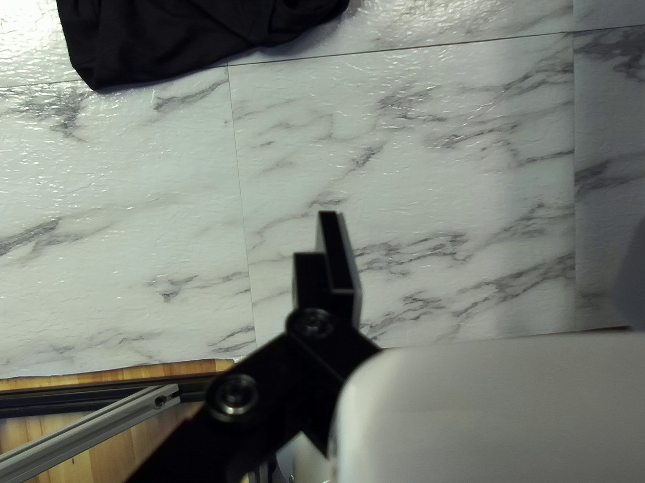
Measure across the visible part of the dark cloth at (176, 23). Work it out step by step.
Physical size ≈ 22.3 cm
Endpoints: (61, 23), (321, 23)
Size in the image = 321 − 61 = 260 px
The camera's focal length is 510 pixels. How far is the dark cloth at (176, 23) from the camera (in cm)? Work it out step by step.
Distance = focal length × physical size / size in the image = 510 × 22.3 / 260 = 43.7 cm
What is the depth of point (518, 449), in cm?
6.4
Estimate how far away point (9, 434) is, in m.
0.51
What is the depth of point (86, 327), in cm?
49.0
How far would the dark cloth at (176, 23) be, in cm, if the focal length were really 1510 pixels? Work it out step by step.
Distance = focal length × physical size / size in the image = 1510 × 22.3 / 260 = 129.5 cm
